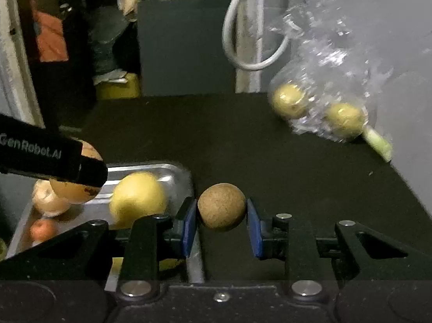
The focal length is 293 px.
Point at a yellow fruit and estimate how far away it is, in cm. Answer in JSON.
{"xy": [138, 197], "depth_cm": 26.7}
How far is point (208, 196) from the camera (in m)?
0.14
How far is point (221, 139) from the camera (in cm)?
43.8
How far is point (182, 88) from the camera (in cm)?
124.0
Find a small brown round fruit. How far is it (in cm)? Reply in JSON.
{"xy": [221, 207], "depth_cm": 13.6}
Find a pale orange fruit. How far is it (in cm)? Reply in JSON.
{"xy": [50, 202], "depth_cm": 27.7}
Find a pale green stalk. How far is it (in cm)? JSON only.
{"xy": [379, 142], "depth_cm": 39.7}
